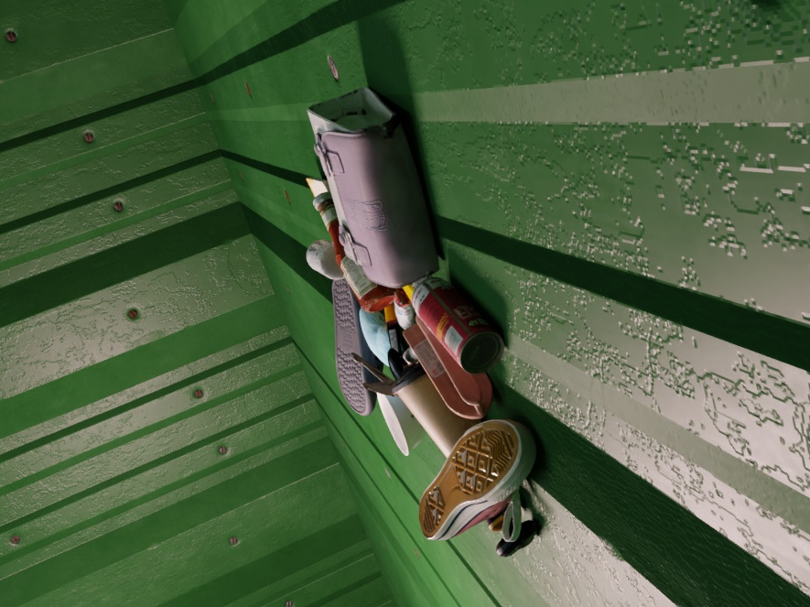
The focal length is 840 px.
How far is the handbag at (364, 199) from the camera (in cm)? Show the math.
Edge pixels: (345, 93), (404, 285)
Physical span ~ 23.3 cm
Span in pixels = sqrt((404 - 345)**2 + (285 - 93)**2) = 201 px
Depth = focal length * physical span / span in pixels = 840 * 23.3 / 201 = 97.4 cm
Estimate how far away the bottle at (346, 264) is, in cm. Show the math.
Edge pixels: (308, 179), (392, 302)
Physical span ~ 22.8 cm
Span in pixels = sqrt((392 - 308)**2 + (302 - 179)**2) = 149 px
Depth = focal length * physical span / span in pixels = 840 * 22.8 / 149 = 128.5 cm
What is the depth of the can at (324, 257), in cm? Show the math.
Edge pixels: (318, 239), (331, 280)
Physical span ~ 7.2 cm
Span in pixels = sqrt((331 - 318)**2 + (280 - 239)**2) = 43 px
Depth = focal length * physical span / span in pixels = 840 * 7.2 / 43 = 140.7 cm
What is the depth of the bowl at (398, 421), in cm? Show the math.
Edge pixels: (378, 394), (415, 447)
Physical span ~ 10.5 cm
Span in pixels = sqrt((415 - 378)**2 + (447 - 394)**2) = 65 px
Depth = focal length * physical span / span in pixels = 840 * 10.5 / 65 = 135.7 cm
